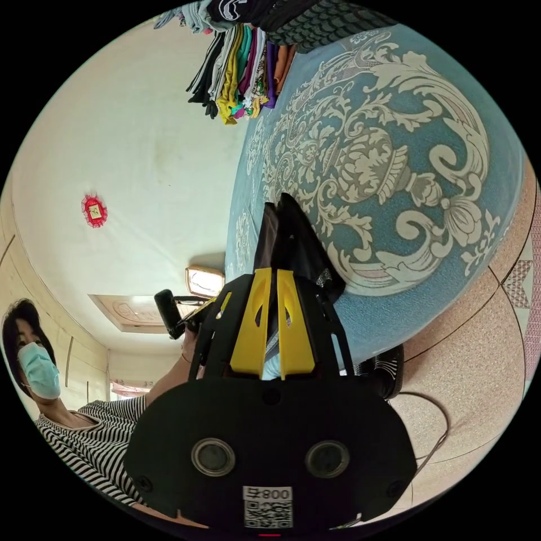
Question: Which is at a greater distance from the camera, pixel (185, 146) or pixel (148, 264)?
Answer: Pixel (148, 264).

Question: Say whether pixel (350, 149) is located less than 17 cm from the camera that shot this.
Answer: Yes.

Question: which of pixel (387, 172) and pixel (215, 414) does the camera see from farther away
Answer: Pixel (387, 172).

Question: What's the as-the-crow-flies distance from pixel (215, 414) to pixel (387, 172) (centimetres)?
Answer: 14.9 cm.

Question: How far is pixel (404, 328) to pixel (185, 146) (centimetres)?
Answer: 97.4 cm.

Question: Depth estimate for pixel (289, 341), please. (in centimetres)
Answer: 6.9 cm.

